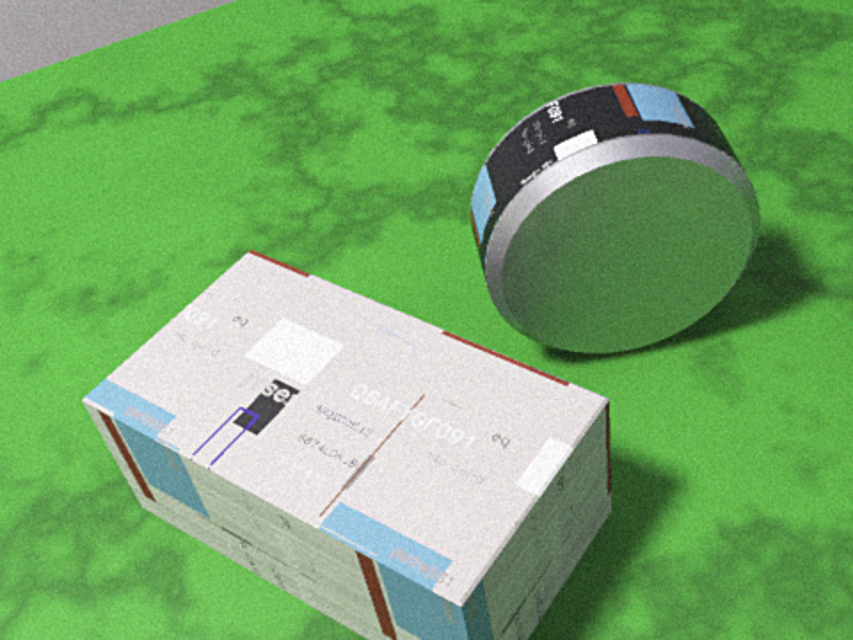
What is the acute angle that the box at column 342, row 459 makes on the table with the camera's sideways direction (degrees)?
36 degrees
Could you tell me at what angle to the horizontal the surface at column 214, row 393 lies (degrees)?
0 degrees
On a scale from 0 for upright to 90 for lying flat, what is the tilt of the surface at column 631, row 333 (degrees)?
0 degrees
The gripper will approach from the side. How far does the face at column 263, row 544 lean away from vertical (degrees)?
0 degrees
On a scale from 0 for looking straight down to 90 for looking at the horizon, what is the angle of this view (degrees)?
45 degrees
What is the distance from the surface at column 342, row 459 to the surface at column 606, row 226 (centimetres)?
10.2 centimeters
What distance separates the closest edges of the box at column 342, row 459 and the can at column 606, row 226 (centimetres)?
2.9 centimeters
